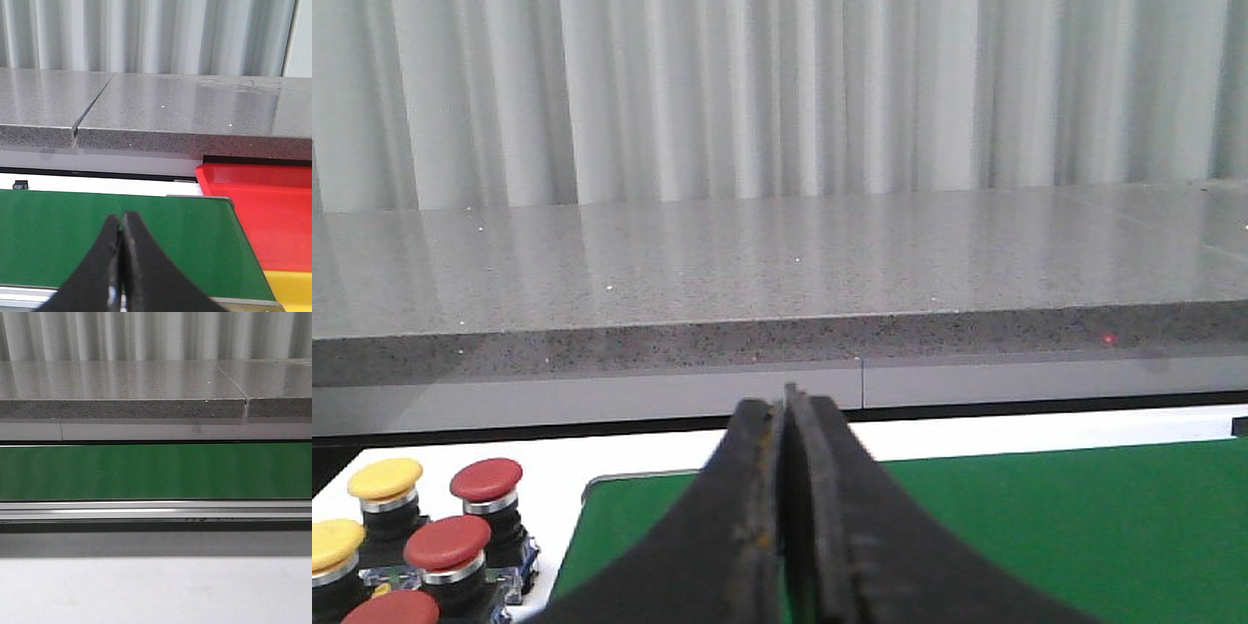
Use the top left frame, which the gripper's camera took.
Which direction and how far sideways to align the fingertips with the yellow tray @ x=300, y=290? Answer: right: 0.176m
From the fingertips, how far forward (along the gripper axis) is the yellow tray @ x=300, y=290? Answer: about 0.159m
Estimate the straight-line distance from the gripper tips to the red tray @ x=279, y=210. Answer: about 0.446m
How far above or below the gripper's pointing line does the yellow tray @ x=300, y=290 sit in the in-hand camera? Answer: down: 0.174m
